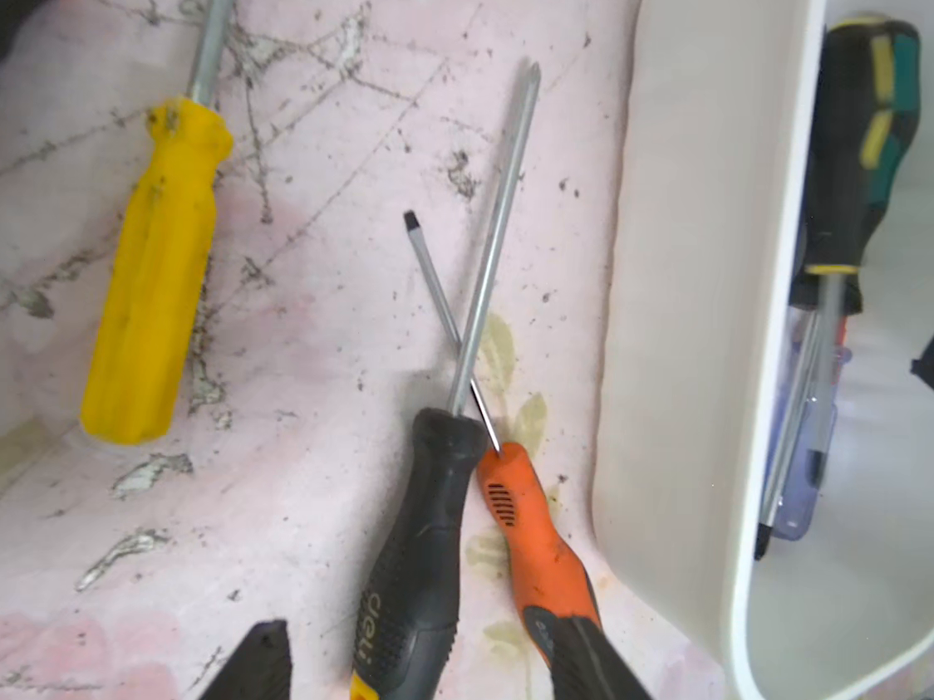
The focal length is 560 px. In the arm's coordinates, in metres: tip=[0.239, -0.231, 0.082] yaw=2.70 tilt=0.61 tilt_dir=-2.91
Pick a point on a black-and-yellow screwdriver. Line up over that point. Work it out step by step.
Black-and-yellow screwdriver: at (407, 620)
Going straight down, the gripper lands at: (304, 509)
Gap right in the image: about 0.019 m
Gap up in the image: about -0.024 m
Image right, in the arm's axes = (cos(yaw), sin(yaw)) = (cos(2.70), sin(2.70)) = (-0.904, 0.427)
Image up, in the arm's axes = (-sin(yaw), cos(yaw)) = (-0.427, -0.904)
Move = gap right * image right + gap up * image up = 0.019 * (-0.904, 0.427) + (-0.024) * (-0.427, -0.904) = (-0.007, 0.030) m
Goal = tip + move = (0.239, -0.231) + (-0.007, 0.030) = (0.232, -0.201) m
Length of the move = sqrt((-0.007)^2 + 0.030^2) = 0.031 m
Lined up before moving (within 0.02 m)? 0.031 >= 0.02, so no
